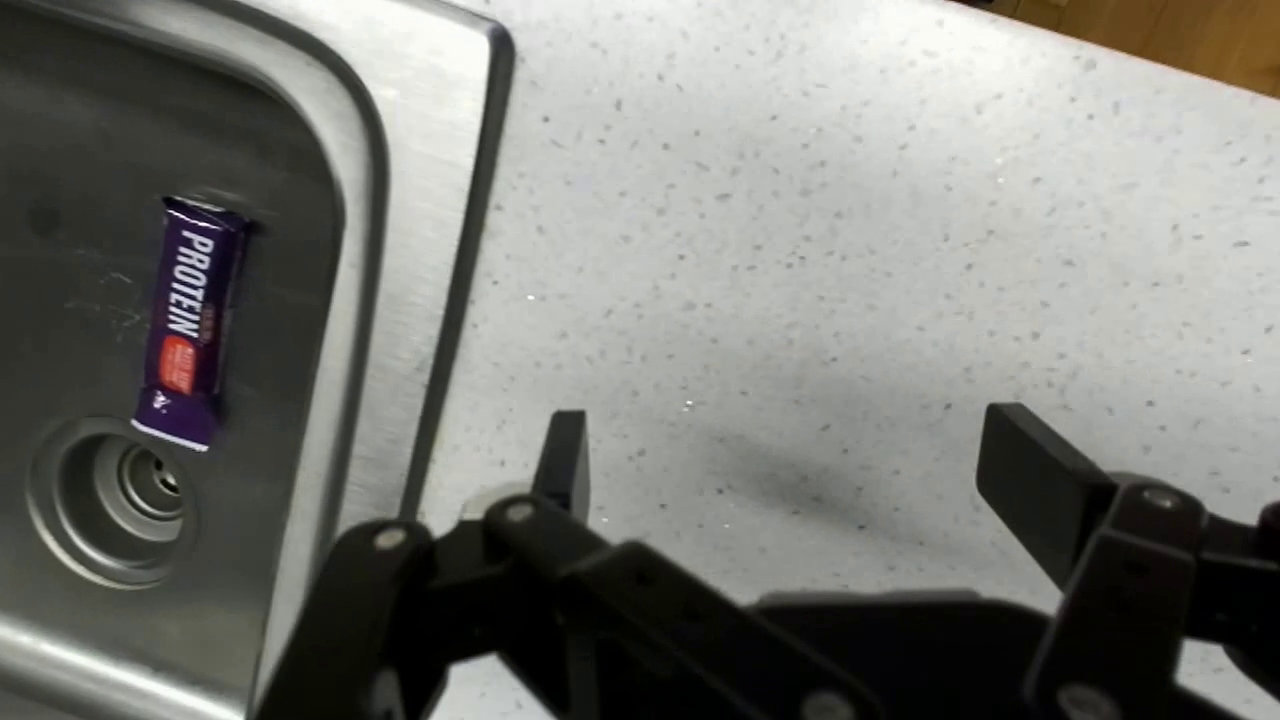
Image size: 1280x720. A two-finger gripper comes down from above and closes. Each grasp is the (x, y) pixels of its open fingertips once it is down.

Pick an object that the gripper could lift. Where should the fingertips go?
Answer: [[139, 299], [252, 345]]

